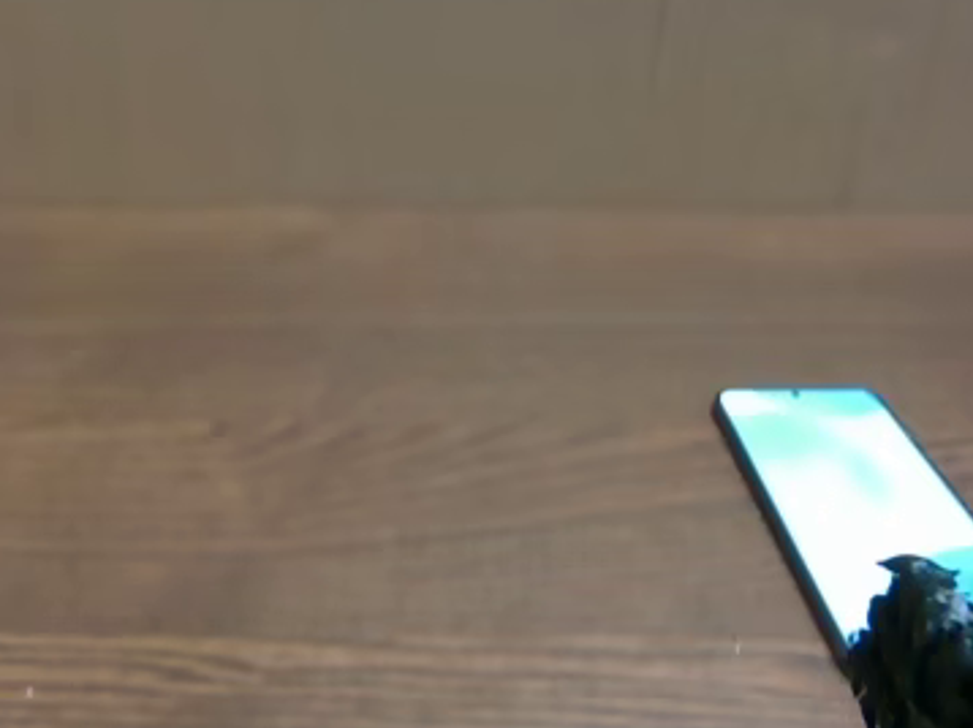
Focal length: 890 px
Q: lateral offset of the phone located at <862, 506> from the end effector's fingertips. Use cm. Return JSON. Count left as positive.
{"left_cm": -18.6}
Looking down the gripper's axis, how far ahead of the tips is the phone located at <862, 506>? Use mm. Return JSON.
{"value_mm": 205}
